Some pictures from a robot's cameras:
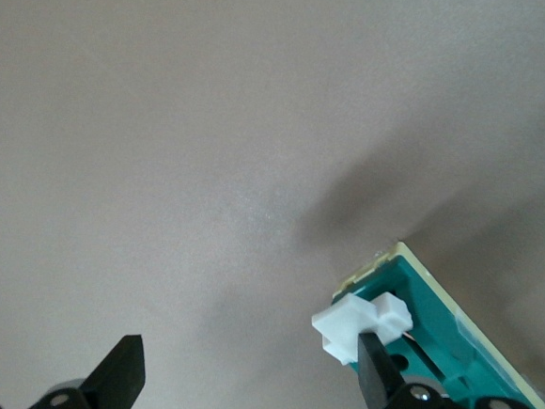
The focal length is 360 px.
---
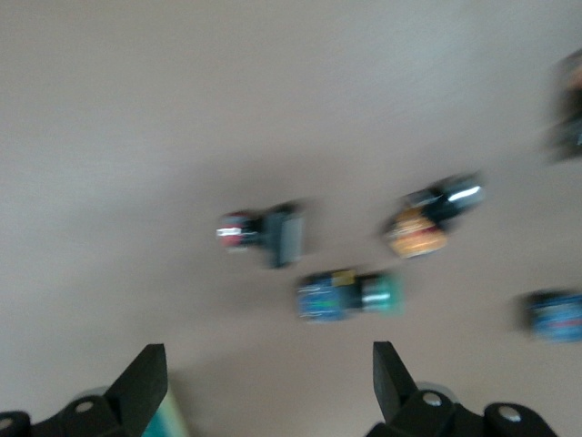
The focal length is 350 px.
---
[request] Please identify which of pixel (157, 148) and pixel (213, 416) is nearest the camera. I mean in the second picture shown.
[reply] pixel (157, 148)
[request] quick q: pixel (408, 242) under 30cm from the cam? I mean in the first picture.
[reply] yes
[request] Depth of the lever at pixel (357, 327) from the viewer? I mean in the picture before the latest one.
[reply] 15.4cm
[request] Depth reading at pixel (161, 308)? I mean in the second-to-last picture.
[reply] 25.9cm
